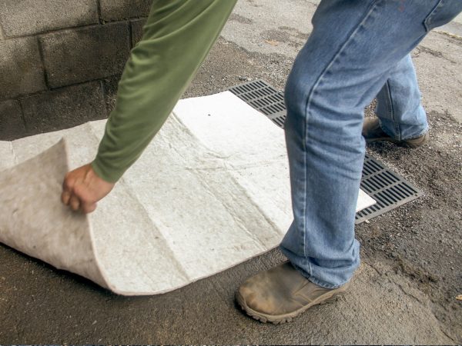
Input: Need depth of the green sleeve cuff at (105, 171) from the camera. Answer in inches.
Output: 61.3 in
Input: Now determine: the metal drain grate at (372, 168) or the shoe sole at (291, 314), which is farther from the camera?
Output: the metal drain grate
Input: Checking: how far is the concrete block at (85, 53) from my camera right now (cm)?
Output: 238.9 cm
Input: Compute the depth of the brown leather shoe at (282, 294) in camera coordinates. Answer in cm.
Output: 180.1 cm
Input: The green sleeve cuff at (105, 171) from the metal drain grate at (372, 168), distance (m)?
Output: 1.164 m
